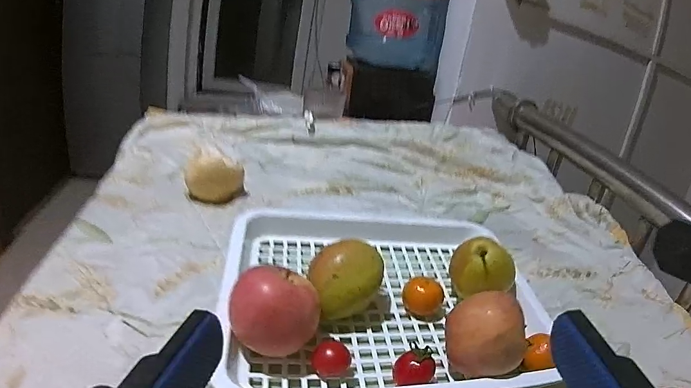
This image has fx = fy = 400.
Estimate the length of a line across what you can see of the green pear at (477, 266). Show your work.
Actual span ~ 6.6 cm
Edges: (449, 271), (512, 260)
Apparent span = sqrt((512 - 449)**2 + (271 - 260)**2) = 64 px
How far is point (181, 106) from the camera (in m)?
2.270
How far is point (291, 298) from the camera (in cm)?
28.1
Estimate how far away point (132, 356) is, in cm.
26.1
